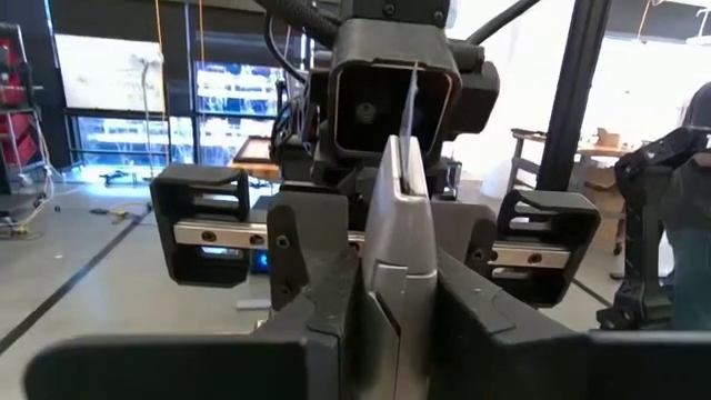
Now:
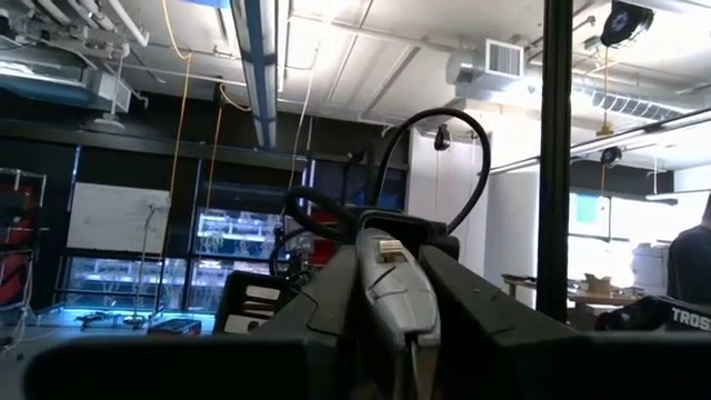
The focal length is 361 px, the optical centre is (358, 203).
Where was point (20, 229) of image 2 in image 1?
[12, 87]
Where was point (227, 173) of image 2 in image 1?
[218, 21]
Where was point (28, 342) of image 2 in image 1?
[60, 197]
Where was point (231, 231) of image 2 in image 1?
[234, 89]
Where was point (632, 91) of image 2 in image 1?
out of view
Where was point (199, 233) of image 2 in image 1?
[200, 91]
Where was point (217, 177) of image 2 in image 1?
[208, 26]
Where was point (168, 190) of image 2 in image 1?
[157, 42]
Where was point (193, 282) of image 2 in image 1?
[202, 142]
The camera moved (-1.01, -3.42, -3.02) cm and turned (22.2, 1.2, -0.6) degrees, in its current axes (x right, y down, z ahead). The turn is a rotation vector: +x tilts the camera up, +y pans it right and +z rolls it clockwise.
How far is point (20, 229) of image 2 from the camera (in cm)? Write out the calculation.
In image 1: (12, 87)
Lens distortion: small
Corrected for the turn = (12, 87) rotated by (-22.2, -1.2, 0.6) degrees = (15, 226)
Disparity in x = 15 - 20 = -5 px, too small to triangulate
Depth ~ 406.9 cm
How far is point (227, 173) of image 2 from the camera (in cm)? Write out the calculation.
In image 1: (218, 21)
Lens distortion: small
Corrected for the turn = (218, 21) rotated by (-22.2, -1.2, 0.6) degrees = (226, 172)
Disparity in x = 226 - 227 = -1 px, too small to triangulate
Depth ~ 498.7 cm
